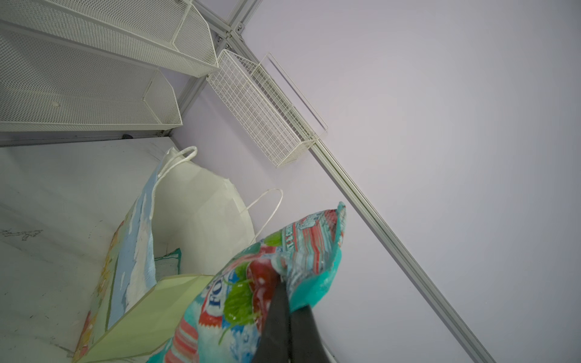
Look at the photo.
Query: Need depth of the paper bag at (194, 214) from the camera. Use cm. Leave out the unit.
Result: 45.0
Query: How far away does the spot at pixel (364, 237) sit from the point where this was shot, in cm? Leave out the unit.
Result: 59.4
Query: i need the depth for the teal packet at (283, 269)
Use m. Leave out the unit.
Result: 0.088
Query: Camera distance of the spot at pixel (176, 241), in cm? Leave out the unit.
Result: 48.4
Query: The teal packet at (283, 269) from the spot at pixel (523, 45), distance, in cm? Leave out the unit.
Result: 63.2
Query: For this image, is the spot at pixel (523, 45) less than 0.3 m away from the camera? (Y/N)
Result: N.
